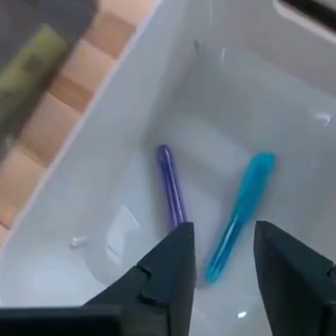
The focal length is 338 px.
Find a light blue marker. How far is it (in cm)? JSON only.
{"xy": [240, 214], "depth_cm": 21.1}
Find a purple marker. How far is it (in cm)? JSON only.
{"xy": [168, 187], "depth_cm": 21.3}
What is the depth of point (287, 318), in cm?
7.6
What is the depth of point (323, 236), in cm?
20.2
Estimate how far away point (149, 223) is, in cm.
21.5
